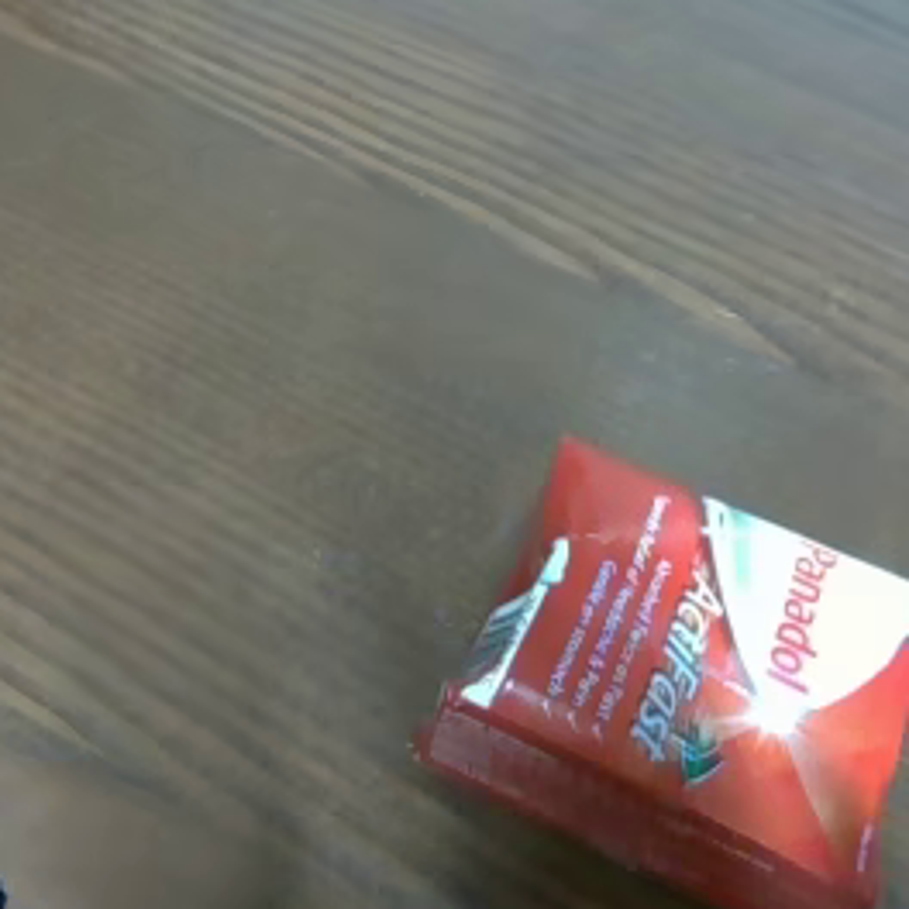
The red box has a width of 7.8 cm.
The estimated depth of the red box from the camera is 20.3 cm.
